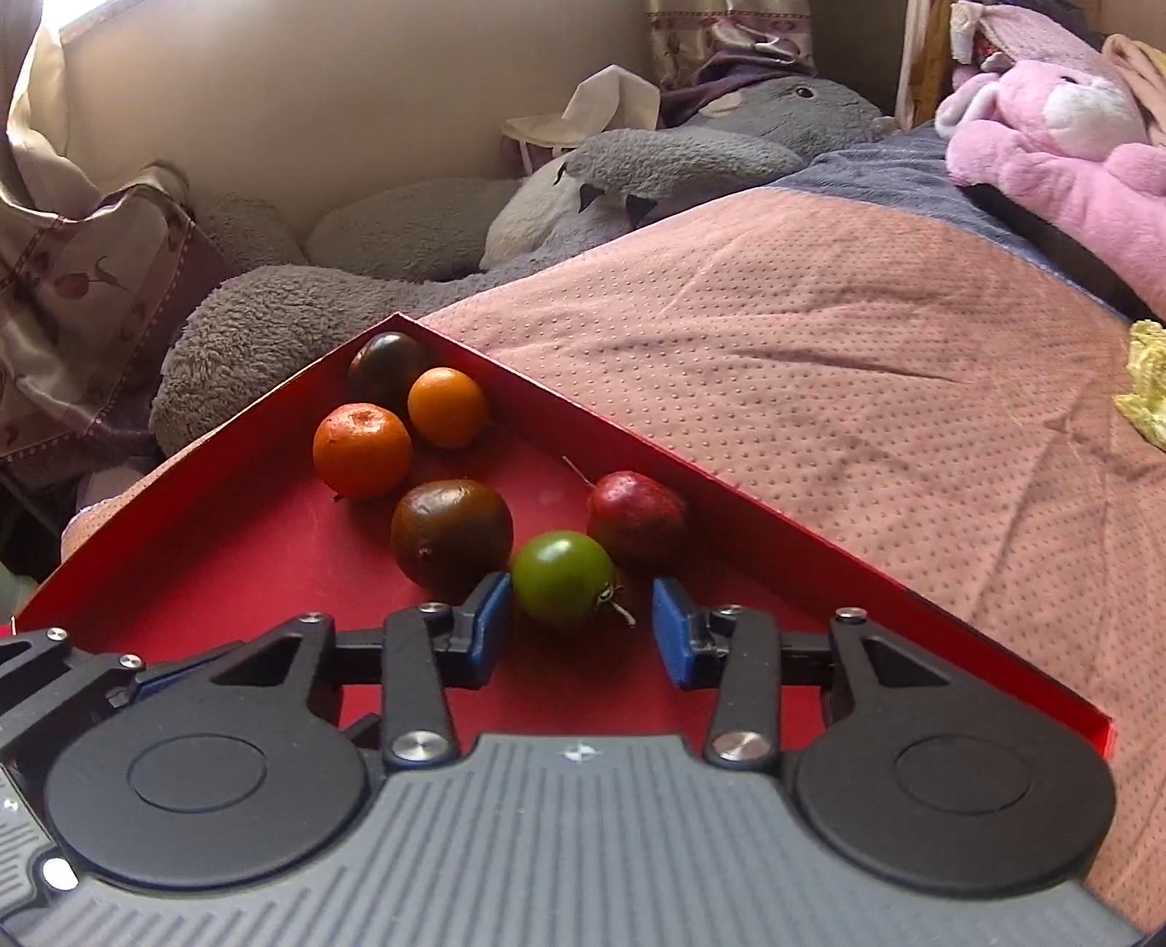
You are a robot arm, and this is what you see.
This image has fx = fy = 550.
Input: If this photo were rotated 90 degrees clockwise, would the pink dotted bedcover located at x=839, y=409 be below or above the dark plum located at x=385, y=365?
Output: below
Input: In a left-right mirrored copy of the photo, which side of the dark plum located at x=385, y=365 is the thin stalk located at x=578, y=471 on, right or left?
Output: left
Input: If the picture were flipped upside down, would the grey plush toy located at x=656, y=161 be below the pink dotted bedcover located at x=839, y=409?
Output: yes
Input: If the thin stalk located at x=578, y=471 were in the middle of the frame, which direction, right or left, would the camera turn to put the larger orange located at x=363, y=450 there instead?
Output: left
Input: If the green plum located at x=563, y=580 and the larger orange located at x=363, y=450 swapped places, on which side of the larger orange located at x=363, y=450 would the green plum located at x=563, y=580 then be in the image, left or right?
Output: left
